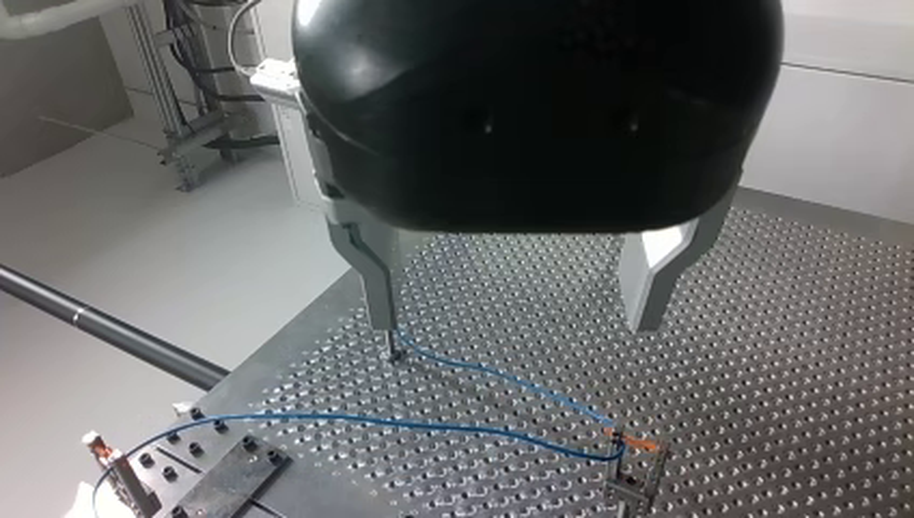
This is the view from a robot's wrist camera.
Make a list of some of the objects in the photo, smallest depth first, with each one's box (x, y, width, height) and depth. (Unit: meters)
1. dark metal plate: [200, 209, 714, 309]; 0.657 m
2. black metal bar: [0, 265, 228, 126]; 0.735 m

